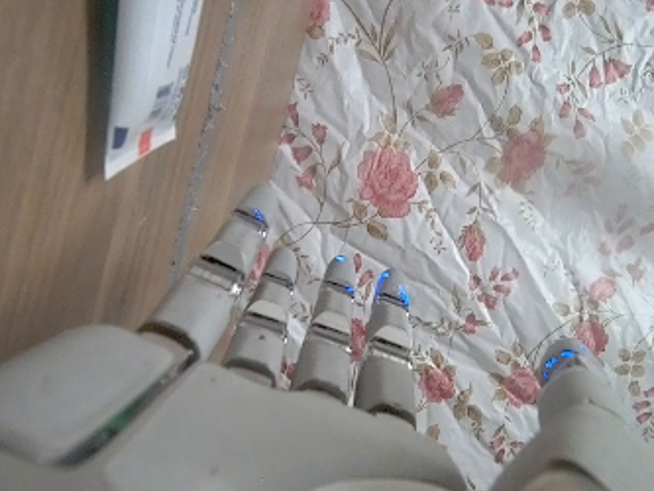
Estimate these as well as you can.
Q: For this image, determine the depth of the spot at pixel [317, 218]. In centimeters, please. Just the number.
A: 54.7
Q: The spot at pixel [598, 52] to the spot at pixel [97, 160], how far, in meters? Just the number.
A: 0.590
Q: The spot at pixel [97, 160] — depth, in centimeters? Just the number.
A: 17.5
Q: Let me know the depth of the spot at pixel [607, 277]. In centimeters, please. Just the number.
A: 54.1
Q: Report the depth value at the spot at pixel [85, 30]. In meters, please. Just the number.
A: 0.153
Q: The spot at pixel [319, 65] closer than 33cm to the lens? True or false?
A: false
